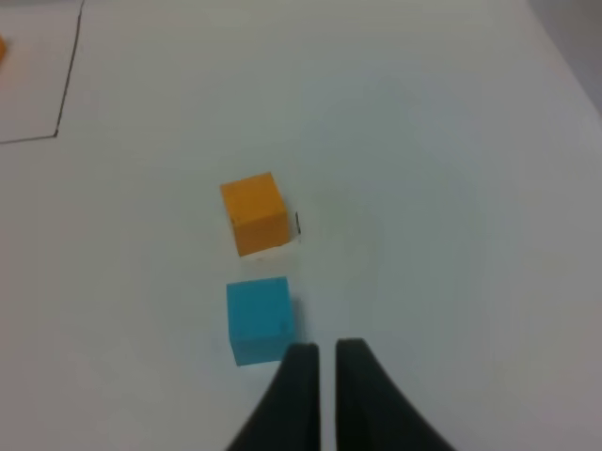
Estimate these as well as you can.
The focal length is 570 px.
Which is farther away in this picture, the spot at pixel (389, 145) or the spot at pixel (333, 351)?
spot at pixel (389, 145)
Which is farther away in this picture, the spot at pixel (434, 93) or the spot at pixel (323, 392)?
spot at pixel (434, 93)
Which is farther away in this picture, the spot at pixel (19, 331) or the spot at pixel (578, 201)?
spot at pixel (578, 201)
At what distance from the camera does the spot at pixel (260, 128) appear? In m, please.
0.509
